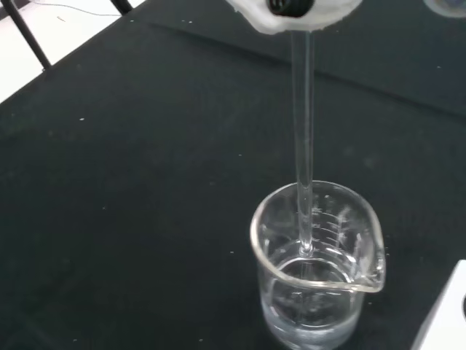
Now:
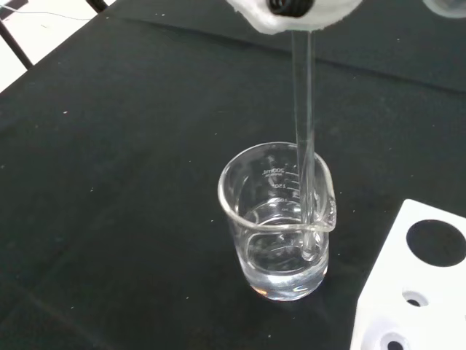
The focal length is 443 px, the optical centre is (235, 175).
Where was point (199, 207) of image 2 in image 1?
[218, 236]
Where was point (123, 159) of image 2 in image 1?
[139, 175]
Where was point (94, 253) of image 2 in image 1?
[101, 278]
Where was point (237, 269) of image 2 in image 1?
[257, 309]
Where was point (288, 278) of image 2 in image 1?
[317, 333]
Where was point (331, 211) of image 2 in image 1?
[378, 267]
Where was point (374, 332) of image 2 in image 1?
out of view
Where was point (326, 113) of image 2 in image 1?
[360, 142]
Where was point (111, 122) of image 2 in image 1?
[128, 133]
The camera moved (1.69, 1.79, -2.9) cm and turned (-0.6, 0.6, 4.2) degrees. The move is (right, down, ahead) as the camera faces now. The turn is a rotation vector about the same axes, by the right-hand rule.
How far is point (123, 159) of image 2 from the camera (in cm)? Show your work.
Match in image 1: (139, 175)
Lens distortion: small
With the camera's turn undone = (139, 175) rotated by (0.6, -0.6, -4.2) degrees = (134, 178)
Parallax in y = 178 - 159 = 19 px
Pixels from centre = 178 - 175 = 3 px
Depth = (focal length * move down - pixels from centre * move ahead) / parallax = (443 * 1.79 - 3 * (-2.9)) / 19 = (792.97 - (-8.7)) / 19 = 801.67 / 19 = 42.2 cm
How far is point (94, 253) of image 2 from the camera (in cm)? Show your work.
Match in image 1: (101, 278)
Lens distortion: small
With the camera's turn undone = (101, 278) rotated by (0.6, -0.6, -4.2) degrees = (104, 283)
Parallax in y = 283 - 253 = 30 px
Pixels from centre = 283 - 175 = 108 px
Depth = (focal length * move down - pixels from centre * move ahead) / parallax = (443 * 1.79 - 108 * (-2.9)) / 30 = (792.97 - (-313.2)) / 30 = 1106.17 / 30 = 36.9 cm
